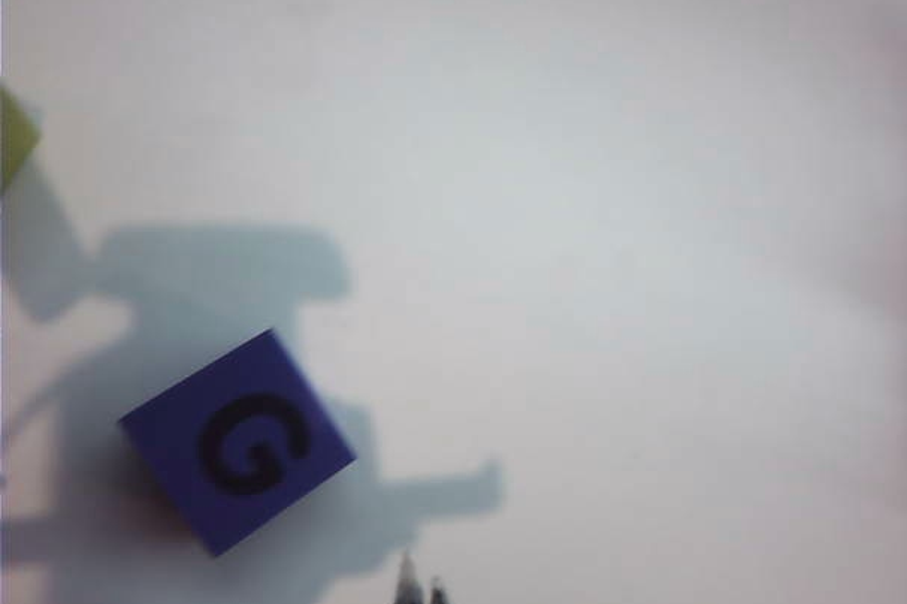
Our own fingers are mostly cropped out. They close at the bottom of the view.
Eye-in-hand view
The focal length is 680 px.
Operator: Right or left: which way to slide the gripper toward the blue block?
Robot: left
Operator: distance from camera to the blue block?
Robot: roughly 20.9 centimetres
